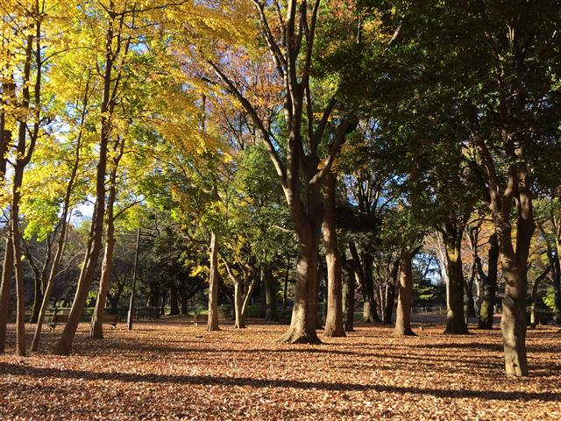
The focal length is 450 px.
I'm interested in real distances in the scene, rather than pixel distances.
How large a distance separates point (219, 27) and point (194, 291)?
38.7 metres

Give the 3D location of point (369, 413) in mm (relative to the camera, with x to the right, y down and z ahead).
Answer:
(1082, 2468, 5430)

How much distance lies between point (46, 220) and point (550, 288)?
3680cm

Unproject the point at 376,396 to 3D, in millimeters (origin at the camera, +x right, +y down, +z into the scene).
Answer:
(1344, 2608, 6250)

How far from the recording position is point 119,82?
11.2 metres

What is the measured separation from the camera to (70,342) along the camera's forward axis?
9.87 meters

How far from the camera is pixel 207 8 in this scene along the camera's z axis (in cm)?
982

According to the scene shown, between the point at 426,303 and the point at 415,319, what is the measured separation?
2331 centimetres

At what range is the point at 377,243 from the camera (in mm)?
19234

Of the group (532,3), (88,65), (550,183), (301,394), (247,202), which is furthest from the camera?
(247,202)

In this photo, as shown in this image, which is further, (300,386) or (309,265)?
(309,265)

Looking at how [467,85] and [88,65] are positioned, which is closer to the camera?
[467,85]

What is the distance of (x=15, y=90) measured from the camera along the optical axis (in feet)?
30.6

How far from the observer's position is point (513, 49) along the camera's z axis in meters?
8.02

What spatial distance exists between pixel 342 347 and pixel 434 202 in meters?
4.73

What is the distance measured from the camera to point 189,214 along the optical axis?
18594mm

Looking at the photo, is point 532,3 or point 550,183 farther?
point 550,183

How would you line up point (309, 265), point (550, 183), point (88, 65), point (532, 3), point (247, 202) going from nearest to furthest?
point (532, 3) → point (550, 183) → point (88, 65) → point (309, 265) → point (247, 202)

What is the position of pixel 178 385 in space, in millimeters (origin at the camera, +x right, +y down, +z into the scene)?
(-1544, 2644, 6750)

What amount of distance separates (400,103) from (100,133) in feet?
23.5

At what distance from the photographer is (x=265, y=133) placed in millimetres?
13328

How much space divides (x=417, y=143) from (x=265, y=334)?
11.4 meters

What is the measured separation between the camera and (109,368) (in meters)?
8.26
